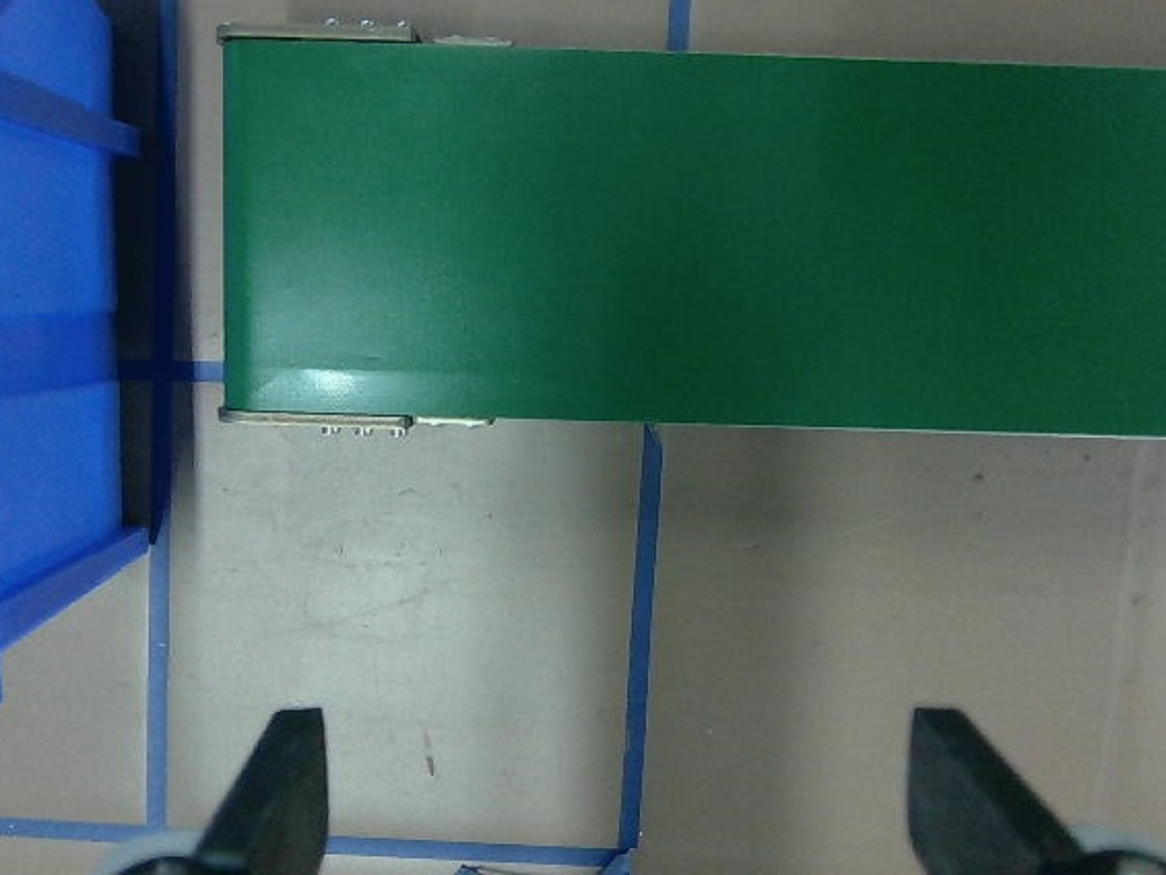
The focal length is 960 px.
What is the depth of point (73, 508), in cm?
41.4
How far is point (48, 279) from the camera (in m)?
0.39
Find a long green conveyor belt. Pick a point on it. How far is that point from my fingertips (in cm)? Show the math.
Where the fingertips would meet: pixel (626, 726), depth ≈ 16.0 cm
Long green conveyor belt: pixel (475, 230), depth ≈ 39.1 cm
Ahead = object depth - fingertip depth = 39.1 - 16.0 = 23.1 cm
Right of the fingertips ≈ -4.4 cm
Down from the fingertips ≈ -12.0 cm
Straight-line distance = √(ahead² + right² + down²) = √(23.1² + (-4.4)² + (-12.0)²) = 26.4 cm
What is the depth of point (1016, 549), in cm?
47.2
